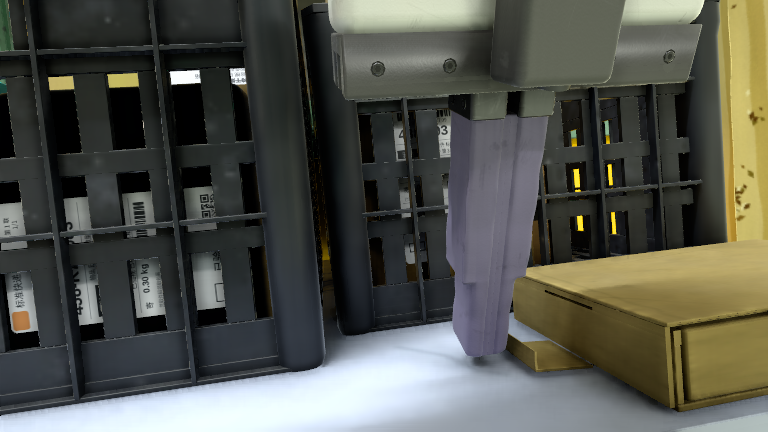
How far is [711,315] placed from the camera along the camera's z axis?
0.160m

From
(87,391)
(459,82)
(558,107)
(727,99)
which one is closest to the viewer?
(459,82)

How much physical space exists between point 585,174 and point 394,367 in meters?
0.205

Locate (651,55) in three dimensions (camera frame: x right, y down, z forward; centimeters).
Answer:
(9.6, -5.7, 15.0)

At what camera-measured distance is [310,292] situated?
0.232 meters

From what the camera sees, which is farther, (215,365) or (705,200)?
(705,200)

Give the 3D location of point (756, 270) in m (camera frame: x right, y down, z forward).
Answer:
(0.195, 0.029, 0.220)

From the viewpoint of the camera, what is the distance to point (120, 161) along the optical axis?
8.71 inches

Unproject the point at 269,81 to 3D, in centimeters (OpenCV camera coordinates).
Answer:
(-6.1, -7.1, 22.3)

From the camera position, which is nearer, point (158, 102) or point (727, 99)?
point (158, 102)

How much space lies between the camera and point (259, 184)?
22.9 cm

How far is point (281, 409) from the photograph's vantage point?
0.190 meters

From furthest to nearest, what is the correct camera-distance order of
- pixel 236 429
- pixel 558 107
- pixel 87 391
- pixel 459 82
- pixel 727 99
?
pixel 727 99 > pixel 558 107 > pixel 87 391 > pixel 236 429 > pixel 459 82

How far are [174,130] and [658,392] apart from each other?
25.5 cm

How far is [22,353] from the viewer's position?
0.712 ft

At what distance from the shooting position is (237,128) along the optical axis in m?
0.241

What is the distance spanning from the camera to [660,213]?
31.7 cm

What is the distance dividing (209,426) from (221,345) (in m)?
0.056

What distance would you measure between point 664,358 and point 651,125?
222 mm

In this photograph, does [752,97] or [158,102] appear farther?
[752,97]

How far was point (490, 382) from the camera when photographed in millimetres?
198

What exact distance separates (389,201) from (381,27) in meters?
0.170

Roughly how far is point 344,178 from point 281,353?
4.54 inches
